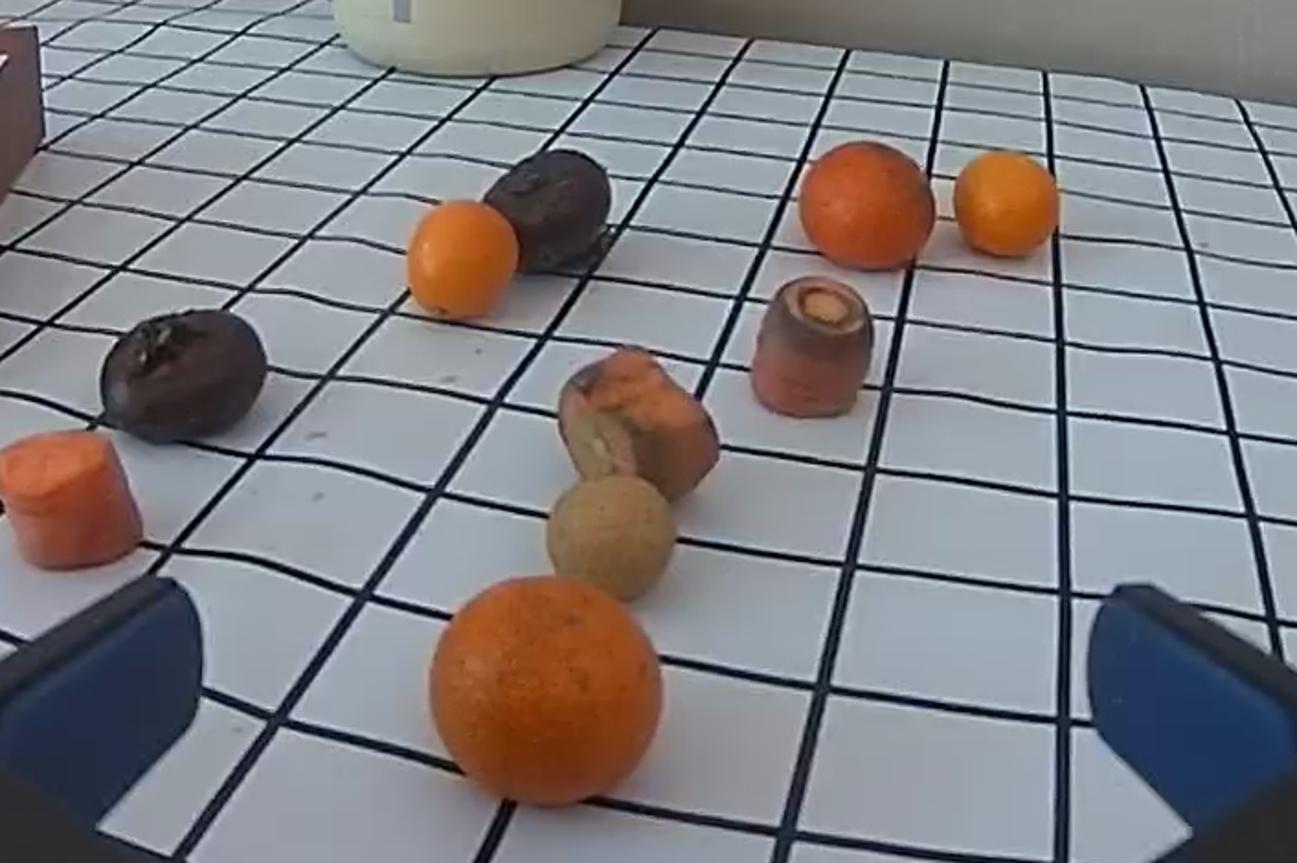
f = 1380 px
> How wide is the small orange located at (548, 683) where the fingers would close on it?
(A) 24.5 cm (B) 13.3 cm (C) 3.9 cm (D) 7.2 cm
C
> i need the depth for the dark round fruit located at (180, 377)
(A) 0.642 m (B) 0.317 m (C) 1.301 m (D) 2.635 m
B
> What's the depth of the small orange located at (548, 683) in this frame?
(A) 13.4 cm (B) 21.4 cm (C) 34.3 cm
B
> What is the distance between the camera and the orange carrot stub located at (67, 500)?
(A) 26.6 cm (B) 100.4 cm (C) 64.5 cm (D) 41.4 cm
A
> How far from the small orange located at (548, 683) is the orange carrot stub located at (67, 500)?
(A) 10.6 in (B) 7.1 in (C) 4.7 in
C
